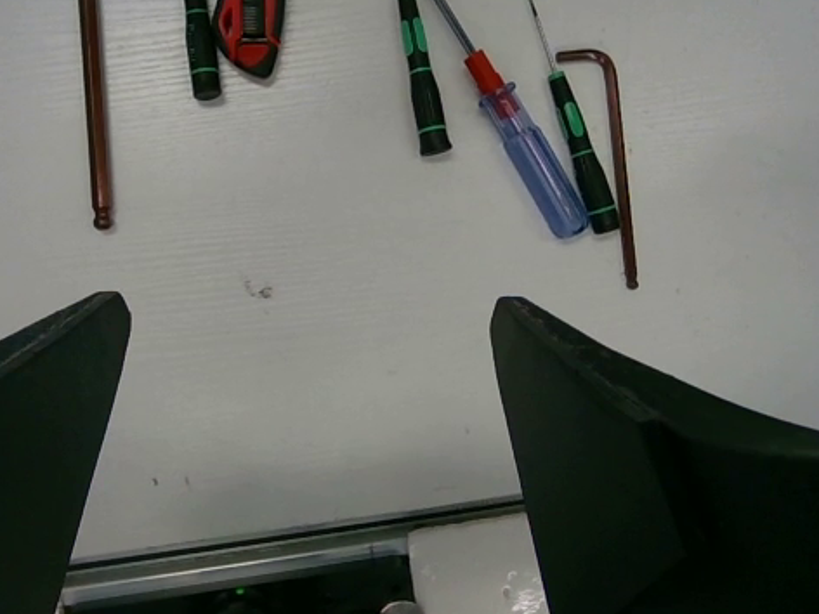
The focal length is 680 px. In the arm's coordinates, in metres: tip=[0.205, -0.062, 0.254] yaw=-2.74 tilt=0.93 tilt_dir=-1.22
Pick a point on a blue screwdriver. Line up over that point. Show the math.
Blue screwdriver: at (531, 151)
Going straight down, the gripper lands at: (295, 280)
Offset right in the picture ≈ 0.134 m
Offset up in the picture ≈ 0.075 m
Picture right, in the arm's axes = (cos(yaw), sin(yaw)) = (cos(-2.74), sin(-2.74)) = (-0.920, -0.391)
Picture up, in the arm's axes = (-sin(yaw), cos(yaw)) = (0.391, -0.920)
Move = offset right × picture right + offset up × picture up = 0.134 × (-0.920, -0.391) + 0.075 × (0.391, -0.920) = (-0.094, -0.121) m
Target = tip + move = (0.205, -0.062) + (-0.094, -0.121) = (0.111, -0.183) m
Length of the move = √((-0.094)² + (-0.121)²) = 0.153 m
Lined up before the move (within 0.02 m)? 0.153 ≥ 0.02, so no
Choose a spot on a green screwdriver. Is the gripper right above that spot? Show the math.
Green screwdriver: at (198, 33)
Going straight down, the gripper lands at: (295, 280)
Offset right in the picture ≈ -0.056 m
Offset up in the picture ≈ 0.138 m
Picture right, in the arm's axes = (cos(yaw), sin(yaw)) = (cos(-2.74), sin(-2.74)) = (-0.920, -0.391)
Picture up, in the arm's axes = (-sin(yaw), cos(yaw)) = (0.391, -0.920)
Move = offset right × picture right + offset up × picture up = -0.056 × (-0.920, -0.391) + 0.138 × (0.391, -0.920) = (0.105, -0.105) m
Target = tip + move = (0.205, -0.062) + (0.105, -0.105) = (0.310, -0.167) m
Length of the move = √(0.105² + (-0.105)²) = 0.148 m
Lined up (within 0.02 m)? 0.148 ≥ 0.02, so no
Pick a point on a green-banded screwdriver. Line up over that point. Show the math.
Green-banded screwdriver: at (596, 193)
Going straight down, the gripper lands at: (295, 280)
Offset right in the picture ≈ 0.172 m
Offset up in the picture ≈ 0.051 m
Picture right, in the arm's axes = (cos(yaw), sin(yaw)) = (cos(-2.74), sin(-2.74)) = (-0.920, -0.391)
Picture up, in the arm's axes = (-sin(yaw), cos(yaw)) = (0.391, -0.920)
Move = offset right × picture right + offset up × picture up = 0.172 × (-0.920, -0.391) + 0.051 × (0.391, -0.920) = (-0.138, -0.114) m
Target = tip + move = (0.205, -0.062) + (-0.138, -0.114) = (0.067, -0.176) m
Length of the move = √((-0.138)² + (-0.114)²) = 0.179 m
Lined up before the move (within 0.02 m)? 0.179 ≥ 0.02, so no
